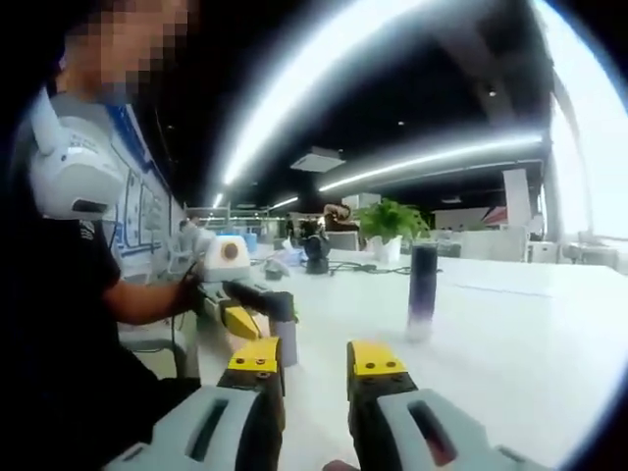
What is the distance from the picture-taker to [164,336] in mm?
326

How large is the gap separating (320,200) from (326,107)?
11.313 feet

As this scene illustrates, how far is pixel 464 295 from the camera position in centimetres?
38.1

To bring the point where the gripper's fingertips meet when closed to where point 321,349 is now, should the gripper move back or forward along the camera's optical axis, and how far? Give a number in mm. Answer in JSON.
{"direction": "forward", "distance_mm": 105}

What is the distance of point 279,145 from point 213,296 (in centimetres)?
388.3

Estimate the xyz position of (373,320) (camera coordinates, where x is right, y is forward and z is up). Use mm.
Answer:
(81, 316, -129)

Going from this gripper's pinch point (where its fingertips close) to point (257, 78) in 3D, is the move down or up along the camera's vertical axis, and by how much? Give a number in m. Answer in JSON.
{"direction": "up", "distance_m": 1.984}

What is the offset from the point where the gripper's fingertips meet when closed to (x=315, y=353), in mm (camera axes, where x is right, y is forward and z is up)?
(-21, 95, -79)

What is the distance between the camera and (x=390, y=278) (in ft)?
2.092

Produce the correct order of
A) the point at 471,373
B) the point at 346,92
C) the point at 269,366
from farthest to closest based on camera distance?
the point at 346,92
the point at 471,373
the point at 269,366

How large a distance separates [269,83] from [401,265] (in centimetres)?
249.7

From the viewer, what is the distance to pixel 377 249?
1055 mm

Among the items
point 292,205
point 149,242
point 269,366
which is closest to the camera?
point 269,366

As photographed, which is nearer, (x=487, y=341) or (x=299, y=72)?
(x=487, y=341)

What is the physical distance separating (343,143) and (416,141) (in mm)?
1358

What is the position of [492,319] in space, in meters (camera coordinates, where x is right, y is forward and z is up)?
(0.276, 0.239, -0.128)

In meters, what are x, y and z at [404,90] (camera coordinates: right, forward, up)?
(1.032, 1.982, 1.922)

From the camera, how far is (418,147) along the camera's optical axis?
338.2 centimetres

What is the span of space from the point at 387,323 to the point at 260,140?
382.4 cm

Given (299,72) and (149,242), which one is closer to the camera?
(299,72)

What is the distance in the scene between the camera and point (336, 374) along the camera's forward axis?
7.08 inches

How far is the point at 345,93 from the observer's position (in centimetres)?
218.9

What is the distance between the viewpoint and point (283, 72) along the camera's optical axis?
1749mm

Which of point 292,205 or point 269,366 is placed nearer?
point 269,366

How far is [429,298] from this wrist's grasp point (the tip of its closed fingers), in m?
0.153

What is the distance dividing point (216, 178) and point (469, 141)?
573.1 centimetres

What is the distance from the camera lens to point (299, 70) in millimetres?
1737
